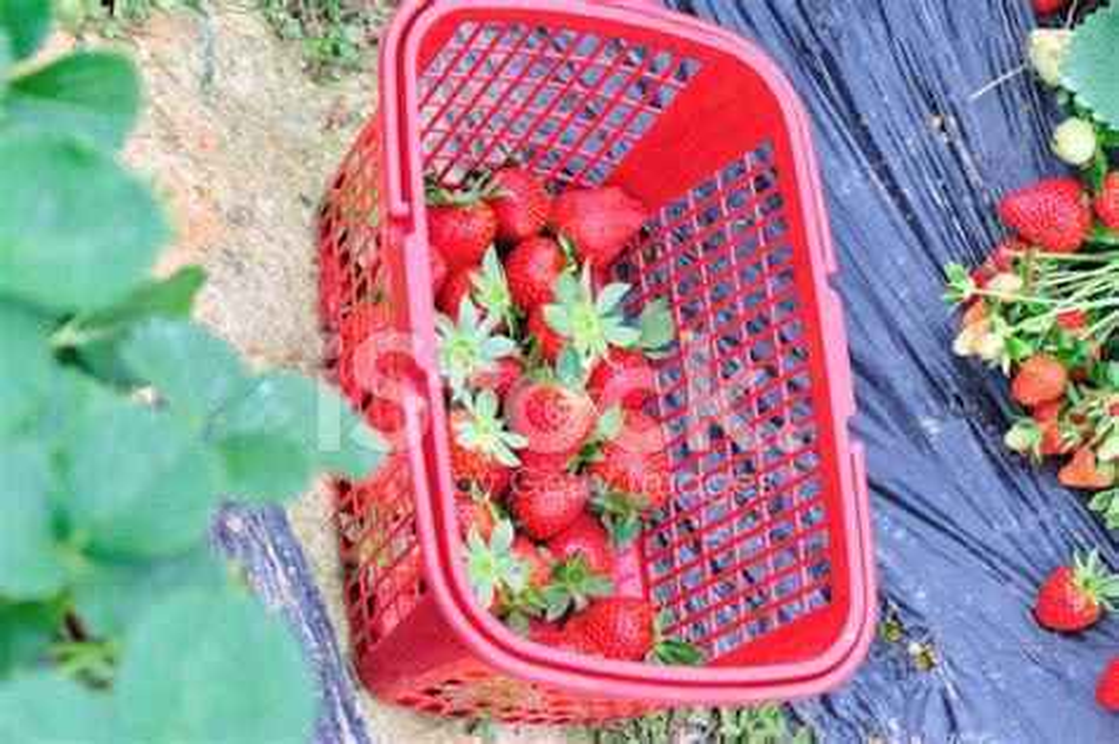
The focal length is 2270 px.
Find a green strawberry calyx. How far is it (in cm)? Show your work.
Position in the image: (591, 317)
Endpoints: (555, 279), (622, 348)
Apparent size = sqrt((622 - 555)^2 + (348 - 279)^2) = 96 px
True size ≈ 3.9 cm
Distance from the camera = focal length * true size / apparent size = 2270 * 3.9 / 96 = 92.2 cm
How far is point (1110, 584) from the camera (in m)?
1.007
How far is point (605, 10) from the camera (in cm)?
88.0
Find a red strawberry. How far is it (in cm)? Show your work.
Position in the image: (482, 445)
Endpoints: (468, 395), (492, 497)
Apparent size = sqrt((492 - 468)^2 + (497 - 395)^2) = 105 px
True size ≈ 4.1 cm
Distance from the camera = focal length * true size / apparent size = 2270 * 4.1 / 105 = 88.6 cm
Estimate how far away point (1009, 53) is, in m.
1.067
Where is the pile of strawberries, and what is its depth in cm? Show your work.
Position in the image: (551, 405)
Endpoints: (513, 164), (584, 650)
Apparent size = sqrt((584 - 513)^2 + (650 - 164)^2) = 491 px
True size ≈ 20.2 cm
Distance from the camera = focal length * true size / apparent size = 2270 * 20.2 / 491 = 93.4 cm
